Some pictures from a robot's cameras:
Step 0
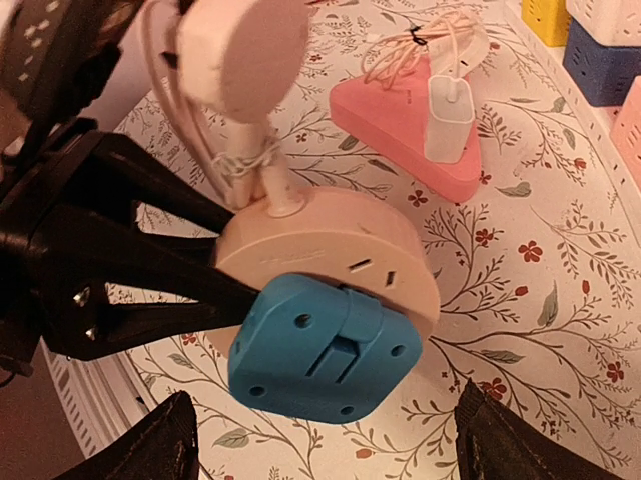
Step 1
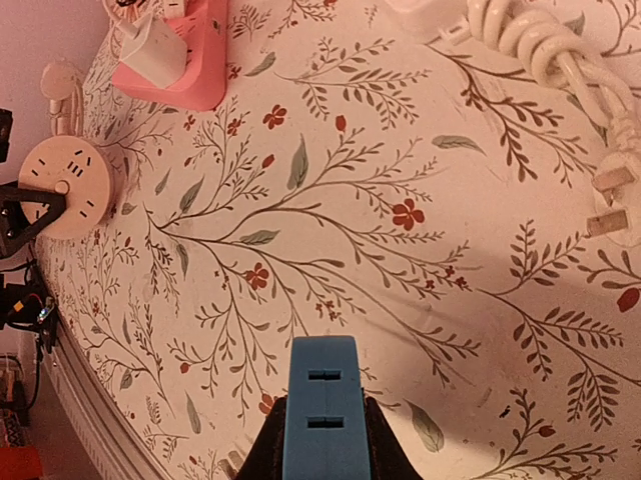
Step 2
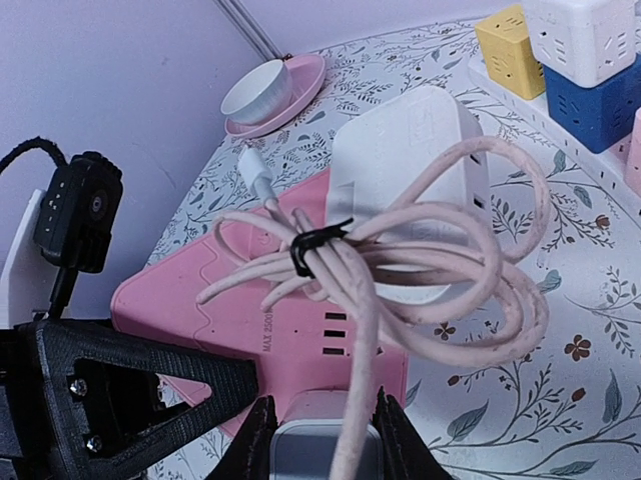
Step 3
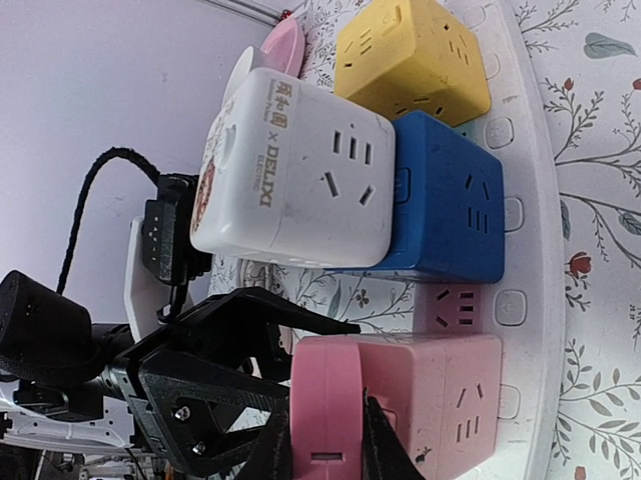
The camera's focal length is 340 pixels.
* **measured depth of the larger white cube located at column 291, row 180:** 0.094 m
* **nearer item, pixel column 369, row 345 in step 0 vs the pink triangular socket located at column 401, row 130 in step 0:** pixel column 369, row 345 in step 0
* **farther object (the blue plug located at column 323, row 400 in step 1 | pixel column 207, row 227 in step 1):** pixel column 207, row 227 in step 1
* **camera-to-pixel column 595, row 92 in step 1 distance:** 0.106 m
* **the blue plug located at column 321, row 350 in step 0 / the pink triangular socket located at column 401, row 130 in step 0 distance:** 0.175 m
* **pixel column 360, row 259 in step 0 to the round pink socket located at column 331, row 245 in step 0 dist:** 0.012 m
